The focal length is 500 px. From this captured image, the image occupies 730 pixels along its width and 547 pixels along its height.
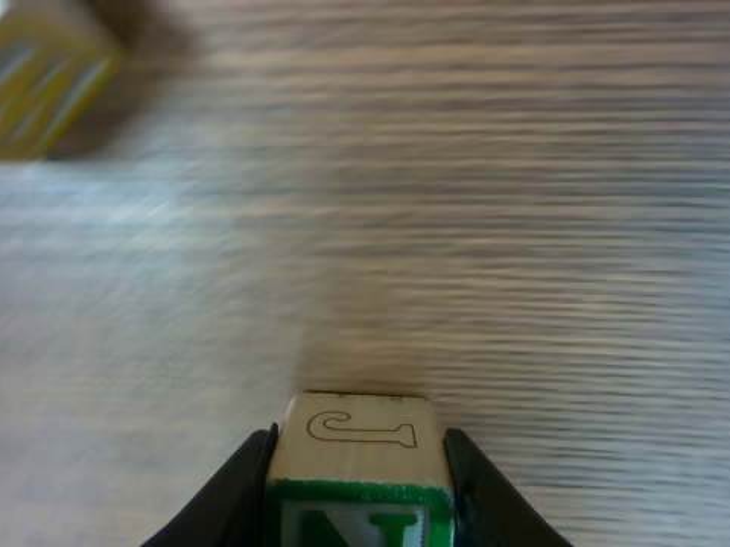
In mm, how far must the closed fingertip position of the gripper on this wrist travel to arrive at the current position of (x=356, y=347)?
21

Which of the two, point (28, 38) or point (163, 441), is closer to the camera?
point (28, 38)

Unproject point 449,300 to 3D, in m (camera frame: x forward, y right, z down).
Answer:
(0.100, 0.017, 0.005)

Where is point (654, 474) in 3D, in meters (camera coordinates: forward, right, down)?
(0.105, 0.061, 0.043)

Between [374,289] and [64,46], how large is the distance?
0.223ft

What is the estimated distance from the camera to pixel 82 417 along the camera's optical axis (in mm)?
111

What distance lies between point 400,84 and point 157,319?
0.070 m

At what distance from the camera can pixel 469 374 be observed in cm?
10.3

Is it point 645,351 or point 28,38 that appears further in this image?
point 645,351

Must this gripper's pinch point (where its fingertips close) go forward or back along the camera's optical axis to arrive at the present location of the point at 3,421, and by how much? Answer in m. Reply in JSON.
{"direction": "forward", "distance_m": 0.018}

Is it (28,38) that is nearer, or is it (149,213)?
(28,38)

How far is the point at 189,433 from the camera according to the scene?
11.0 centimetres

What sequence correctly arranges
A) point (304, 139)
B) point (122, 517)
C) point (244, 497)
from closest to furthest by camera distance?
point (244, 497), point (304, 139), point (122, 517)

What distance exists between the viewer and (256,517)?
7.5 centimetres

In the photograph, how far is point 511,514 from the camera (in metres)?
0.062

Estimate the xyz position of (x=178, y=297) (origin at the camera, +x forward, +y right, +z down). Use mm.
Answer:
(104, -39, 5)

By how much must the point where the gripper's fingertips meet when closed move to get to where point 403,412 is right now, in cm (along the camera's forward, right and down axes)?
(0.2, 0.9, -0.7)

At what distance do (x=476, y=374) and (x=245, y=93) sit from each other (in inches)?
2.87

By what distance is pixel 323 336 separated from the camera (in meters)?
0.103

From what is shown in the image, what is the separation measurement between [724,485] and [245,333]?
0.347ft

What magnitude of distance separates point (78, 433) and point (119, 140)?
6.7cm

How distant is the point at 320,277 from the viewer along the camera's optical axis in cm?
10.1

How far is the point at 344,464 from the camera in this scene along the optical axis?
0.078 m

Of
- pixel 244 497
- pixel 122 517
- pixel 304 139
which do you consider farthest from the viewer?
pixel 122 517

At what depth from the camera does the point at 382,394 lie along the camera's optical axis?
10.5 cm

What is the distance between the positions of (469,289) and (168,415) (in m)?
0.072

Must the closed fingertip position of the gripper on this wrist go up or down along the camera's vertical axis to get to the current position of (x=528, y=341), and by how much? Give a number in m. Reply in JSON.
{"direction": "up", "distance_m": 0.021}
